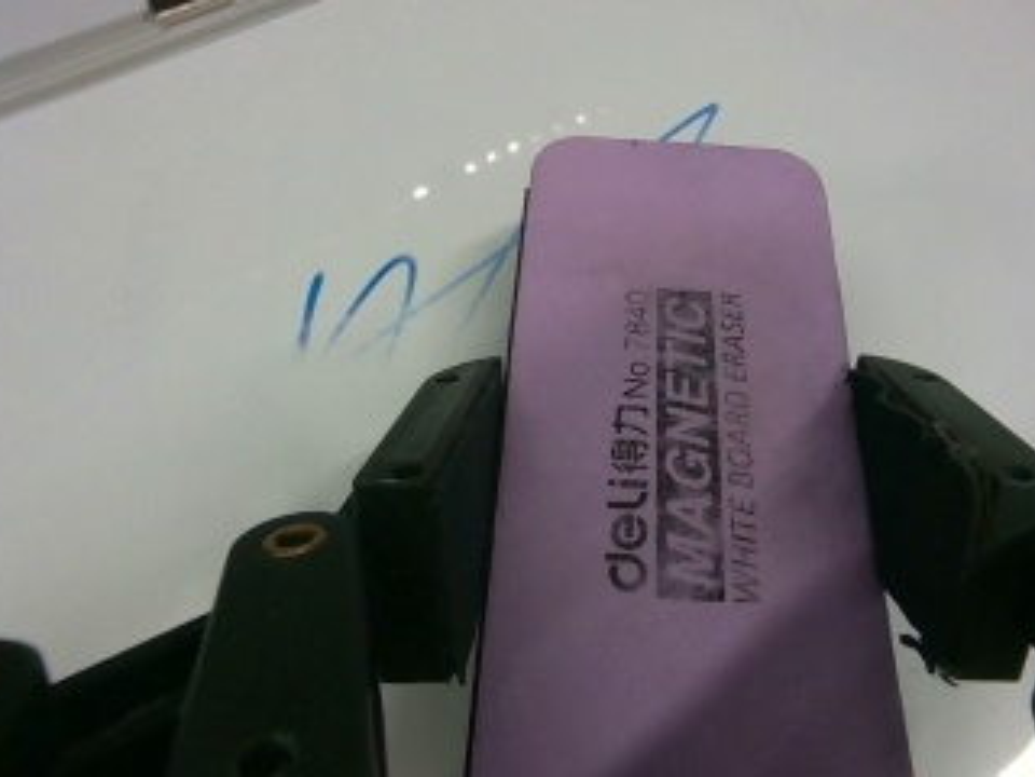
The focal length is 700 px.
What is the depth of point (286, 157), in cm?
15.7
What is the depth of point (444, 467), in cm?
7.1
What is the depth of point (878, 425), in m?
0.085
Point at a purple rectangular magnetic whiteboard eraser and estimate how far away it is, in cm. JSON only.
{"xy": [690, 642], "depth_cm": 7.7}
